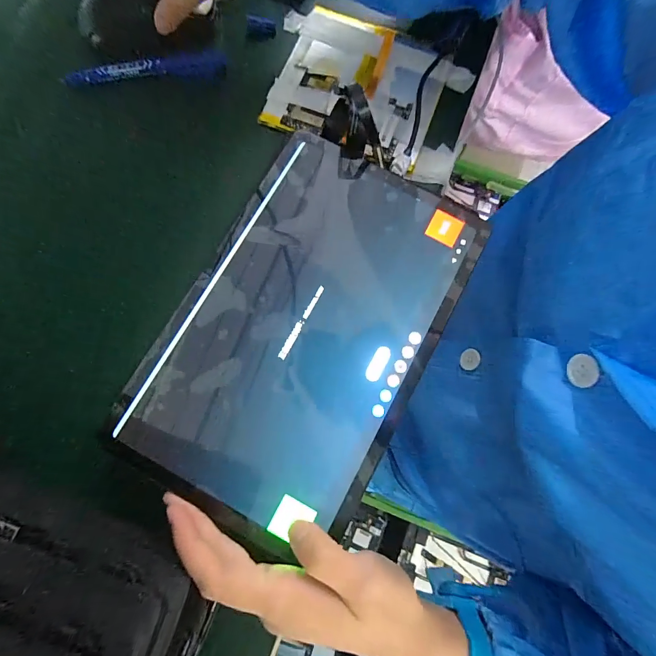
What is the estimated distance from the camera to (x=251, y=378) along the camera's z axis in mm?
213

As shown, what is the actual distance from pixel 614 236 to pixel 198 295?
0.838 ft

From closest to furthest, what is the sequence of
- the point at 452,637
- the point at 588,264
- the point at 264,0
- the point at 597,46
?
the point at 452,637
the point at 588,264
the point at 597,46
the point at 264,0

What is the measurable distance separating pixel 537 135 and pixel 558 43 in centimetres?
66.7

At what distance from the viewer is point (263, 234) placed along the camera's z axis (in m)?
0.23

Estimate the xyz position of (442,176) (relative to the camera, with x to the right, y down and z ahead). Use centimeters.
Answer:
(9.0, -12.0, 27.5)

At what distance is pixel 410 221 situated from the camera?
0.780 ft

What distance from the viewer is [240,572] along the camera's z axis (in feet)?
0.56

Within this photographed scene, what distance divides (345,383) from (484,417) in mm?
149

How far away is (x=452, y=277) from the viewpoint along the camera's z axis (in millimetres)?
231

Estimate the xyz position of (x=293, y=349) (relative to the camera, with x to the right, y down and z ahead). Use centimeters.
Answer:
(-2.1, 1.3, 21.8)

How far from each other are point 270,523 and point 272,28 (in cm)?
38.0

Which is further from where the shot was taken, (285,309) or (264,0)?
(264,0)

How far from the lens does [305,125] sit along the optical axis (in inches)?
10.87

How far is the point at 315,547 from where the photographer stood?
0.17m

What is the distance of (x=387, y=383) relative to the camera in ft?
0.71

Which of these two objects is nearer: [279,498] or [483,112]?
[279,498]

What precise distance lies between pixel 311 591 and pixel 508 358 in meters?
0.21

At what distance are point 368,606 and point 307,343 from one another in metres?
0.14

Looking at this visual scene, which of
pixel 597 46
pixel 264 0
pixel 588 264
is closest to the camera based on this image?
pixel 588 264

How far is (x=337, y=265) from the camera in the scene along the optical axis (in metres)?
0.23

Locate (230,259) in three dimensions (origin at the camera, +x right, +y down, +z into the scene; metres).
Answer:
(-0.063, -0.044, 0.224)

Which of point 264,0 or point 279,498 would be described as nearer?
point 279,498
